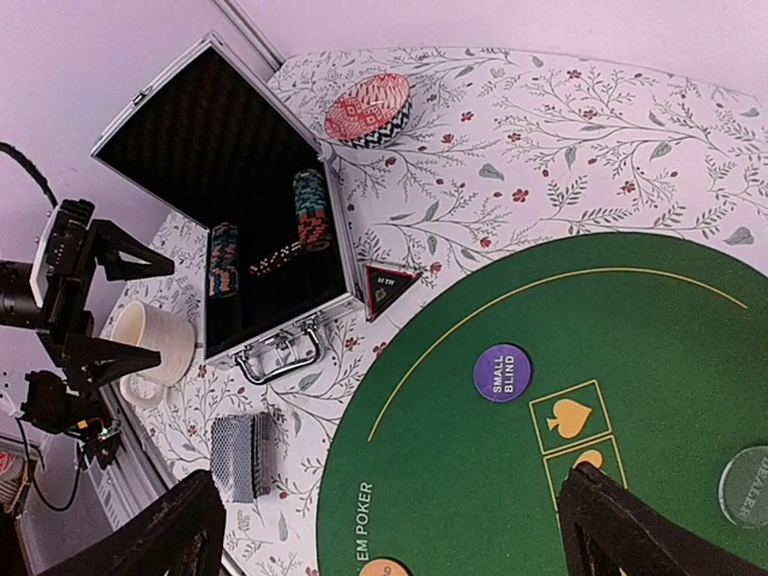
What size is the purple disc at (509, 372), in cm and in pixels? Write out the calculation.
Actual size ≈ 4.6 cm
Edges: (474, 372), (531, 372)
Apparent size = 531 − 474 = 57 px
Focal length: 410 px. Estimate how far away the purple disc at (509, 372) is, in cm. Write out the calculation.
Distance from the camera = focal length × actual size / apparent size = 410 × 4.6 / 57 = 33.1 cm
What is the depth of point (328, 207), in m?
0.456
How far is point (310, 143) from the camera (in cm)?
46.5
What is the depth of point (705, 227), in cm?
28.0
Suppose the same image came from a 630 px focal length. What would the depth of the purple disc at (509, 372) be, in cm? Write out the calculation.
Distance from the camera = focal length × actual size / apparent size = 630 × 4.6 / 57 = 50.8 cm
